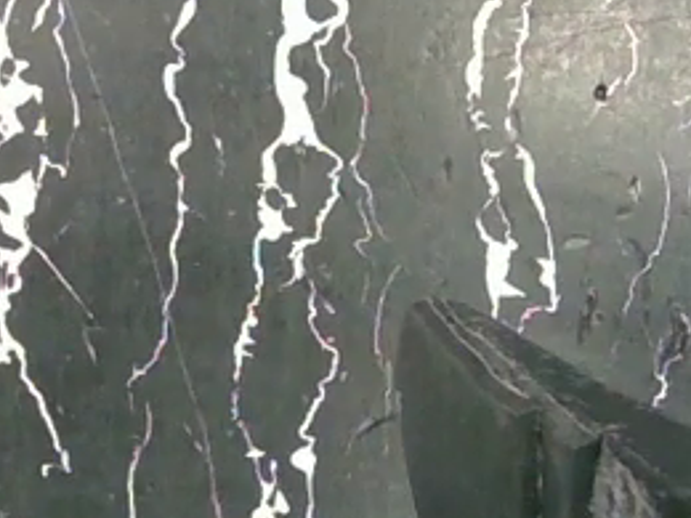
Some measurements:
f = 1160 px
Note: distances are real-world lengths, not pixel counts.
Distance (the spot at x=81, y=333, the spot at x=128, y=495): 5.3cm
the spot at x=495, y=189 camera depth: 32.1cm
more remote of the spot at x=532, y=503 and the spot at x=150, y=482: The spot at x=150, y=482
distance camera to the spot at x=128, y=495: 35.9cm
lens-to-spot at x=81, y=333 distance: 35.9cm
